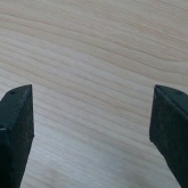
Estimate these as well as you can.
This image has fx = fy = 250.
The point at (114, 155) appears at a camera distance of 13.6 cm.
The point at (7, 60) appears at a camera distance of 16.9 cm.
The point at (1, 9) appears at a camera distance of 19.8 cm.
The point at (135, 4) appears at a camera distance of 20.3 cm.
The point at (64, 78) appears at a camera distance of 16.2 cm.
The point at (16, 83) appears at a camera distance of 15.9 cm.
